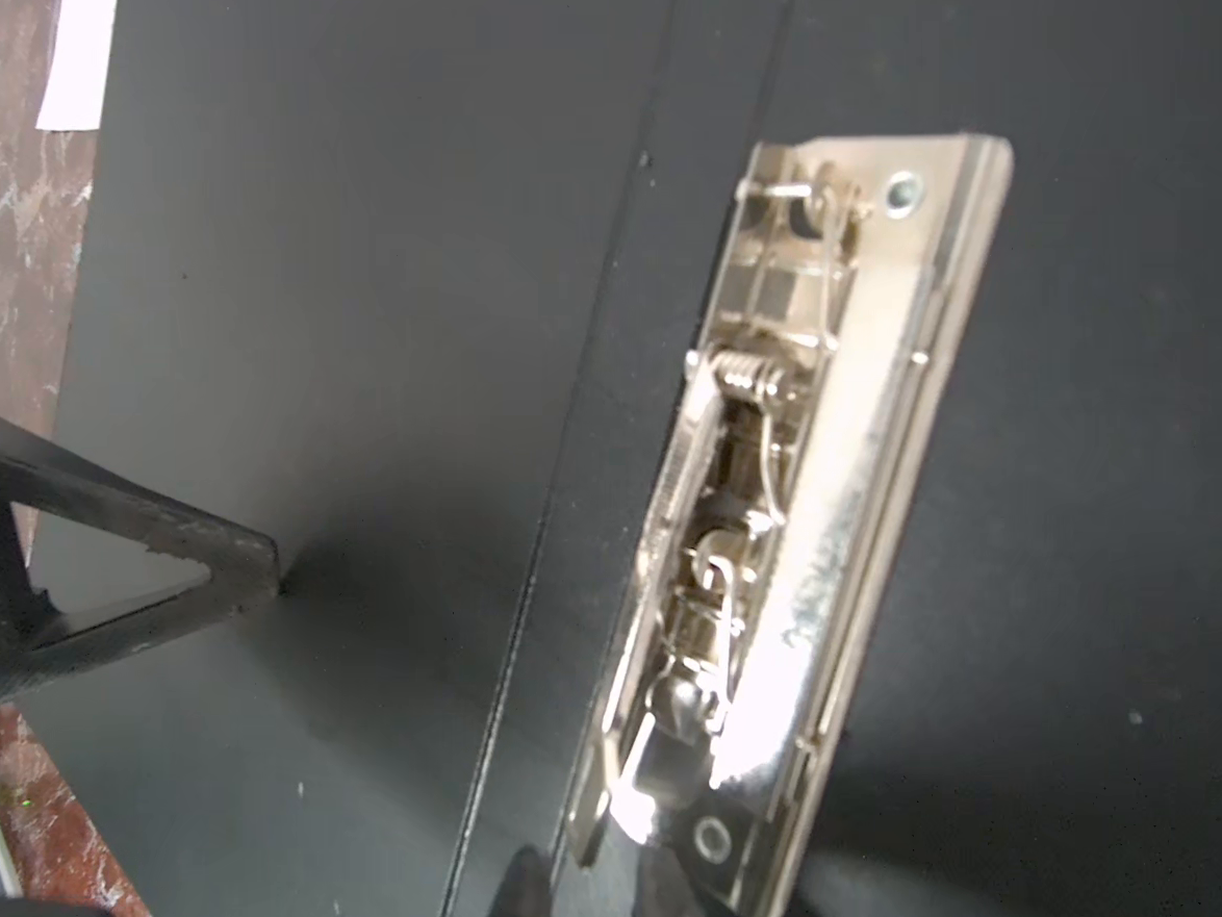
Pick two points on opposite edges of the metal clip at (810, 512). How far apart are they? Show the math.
Real size ≈ 3.4 cm
Edges: (661, 467), (897, 539)
Size in the image = √((897 - 661)² + (539 - 467)²) = 247 px
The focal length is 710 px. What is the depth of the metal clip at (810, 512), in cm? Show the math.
Distance from the camera = focal length · real size / size in the image = 710 · 3.4 / 247 = 9.8 cm
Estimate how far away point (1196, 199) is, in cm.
7.4
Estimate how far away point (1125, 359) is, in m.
0.077
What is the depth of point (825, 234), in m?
0.096
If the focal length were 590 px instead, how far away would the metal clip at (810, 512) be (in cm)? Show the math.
Distance from the camera = focal length · real size / size in the image = 590 · 3.4 / 247 = 8.1 cm
